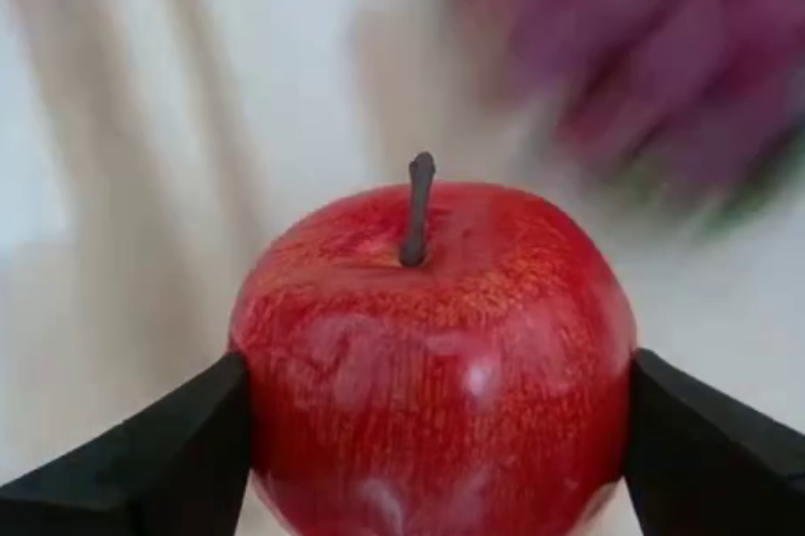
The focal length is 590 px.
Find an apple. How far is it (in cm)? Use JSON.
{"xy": [434, 327], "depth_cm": 8.6}
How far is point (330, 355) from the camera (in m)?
0.089
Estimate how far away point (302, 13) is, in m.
0.162
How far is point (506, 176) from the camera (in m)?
0.163
